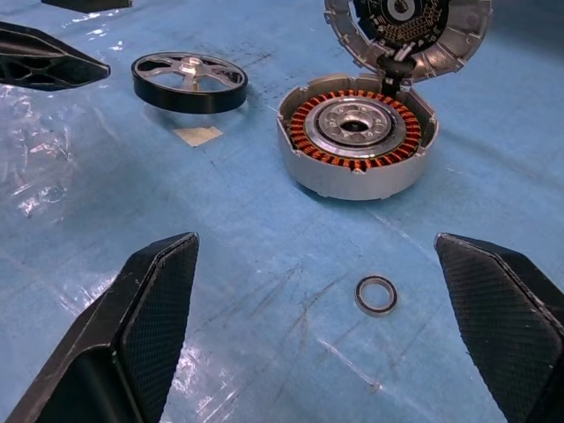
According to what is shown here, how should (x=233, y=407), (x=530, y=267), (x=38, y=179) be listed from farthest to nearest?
(x=38, y=179), (x=233, y=407), (x=530, y=267)

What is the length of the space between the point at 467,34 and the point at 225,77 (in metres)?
0.16

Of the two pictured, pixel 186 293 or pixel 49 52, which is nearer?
pixel 186 293

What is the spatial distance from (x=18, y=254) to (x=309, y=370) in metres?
0.17

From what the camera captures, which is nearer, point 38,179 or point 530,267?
point 530,267

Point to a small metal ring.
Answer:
[376,295]

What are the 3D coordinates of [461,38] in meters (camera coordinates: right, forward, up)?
(0.104, 0.196, 0.100)

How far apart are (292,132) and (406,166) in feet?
0.22

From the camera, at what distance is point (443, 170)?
0.718 ft

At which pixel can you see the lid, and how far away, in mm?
[408, 30], 204 mm

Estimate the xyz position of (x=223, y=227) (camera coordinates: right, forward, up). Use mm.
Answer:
(-31, 198, -8)

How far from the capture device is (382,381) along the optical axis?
0.484 ft

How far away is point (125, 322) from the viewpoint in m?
0.06

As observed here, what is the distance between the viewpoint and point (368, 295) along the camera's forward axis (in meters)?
0.17

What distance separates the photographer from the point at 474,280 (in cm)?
8.5

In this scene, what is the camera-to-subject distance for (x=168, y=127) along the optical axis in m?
0.26

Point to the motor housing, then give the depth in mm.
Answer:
[356,140], 196 mm

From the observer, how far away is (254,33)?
33.9cm

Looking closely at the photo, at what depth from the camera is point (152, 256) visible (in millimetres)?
79

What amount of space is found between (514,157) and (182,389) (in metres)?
0.24
